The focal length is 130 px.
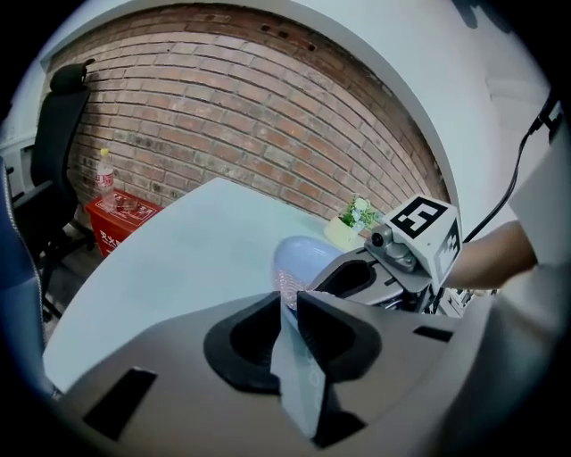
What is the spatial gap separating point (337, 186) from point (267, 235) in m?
0.431

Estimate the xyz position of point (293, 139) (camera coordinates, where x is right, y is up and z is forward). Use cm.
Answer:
(3.0, 32.3, 44.4)

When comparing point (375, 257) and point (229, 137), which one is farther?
point (229, 137)

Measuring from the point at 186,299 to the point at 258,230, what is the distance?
0.198 m

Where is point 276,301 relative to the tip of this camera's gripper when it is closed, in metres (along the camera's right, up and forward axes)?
(-0.015, -0.001, -0.018)

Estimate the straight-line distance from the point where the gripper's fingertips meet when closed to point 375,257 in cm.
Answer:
10.8

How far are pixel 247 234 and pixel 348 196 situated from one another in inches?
20.63

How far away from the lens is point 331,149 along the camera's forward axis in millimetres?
478

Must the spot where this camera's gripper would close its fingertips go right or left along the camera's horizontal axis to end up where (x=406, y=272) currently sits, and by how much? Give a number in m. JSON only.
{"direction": "right", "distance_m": 0.111}

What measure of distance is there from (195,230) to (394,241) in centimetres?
28.1

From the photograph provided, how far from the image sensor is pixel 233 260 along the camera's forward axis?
191mm

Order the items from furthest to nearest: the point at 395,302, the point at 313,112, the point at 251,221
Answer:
1. the point at 313,112
2. the point at 251,221
3. the point at 395,302

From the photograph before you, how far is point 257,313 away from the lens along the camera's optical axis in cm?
7.1

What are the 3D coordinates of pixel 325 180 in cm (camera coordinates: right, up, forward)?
(16.7, 19.8, 54.2)

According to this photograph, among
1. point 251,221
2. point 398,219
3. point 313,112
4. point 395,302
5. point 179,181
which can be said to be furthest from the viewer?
point 179,181

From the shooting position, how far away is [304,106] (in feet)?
1.264

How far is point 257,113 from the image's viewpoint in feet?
1.248

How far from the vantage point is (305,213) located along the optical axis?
0.569 metres

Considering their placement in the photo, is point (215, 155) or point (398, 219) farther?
point (215, 155)

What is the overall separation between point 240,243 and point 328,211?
1.615 ft

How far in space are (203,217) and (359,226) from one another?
1.265ft

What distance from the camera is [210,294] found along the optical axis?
13.2cm

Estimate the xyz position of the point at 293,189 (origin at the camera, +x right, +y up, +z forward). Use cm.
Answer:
(3.4, 15.6, 54.3)

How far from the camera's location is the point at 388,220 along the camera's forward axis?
142 mm

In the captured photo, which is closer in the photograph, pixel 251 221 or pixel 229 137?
pixel 251 221

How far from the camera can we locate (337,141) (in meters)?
0.463

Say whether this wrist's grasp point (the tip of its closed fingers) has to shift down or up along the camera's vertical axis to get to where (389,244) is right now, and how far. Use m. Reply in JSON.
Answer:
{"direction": "up", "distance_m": 0.034}
